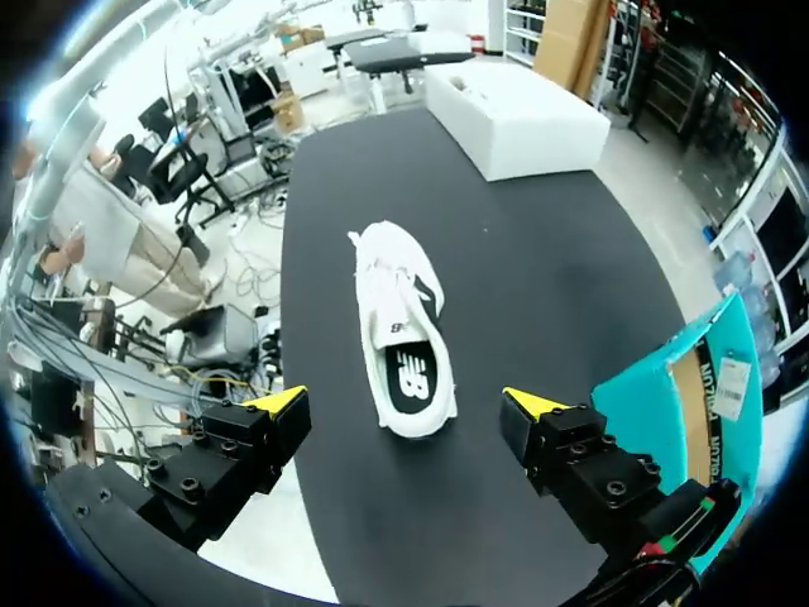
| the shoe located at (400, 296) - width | 79 mm |
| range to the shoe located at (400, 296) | 289 mm |
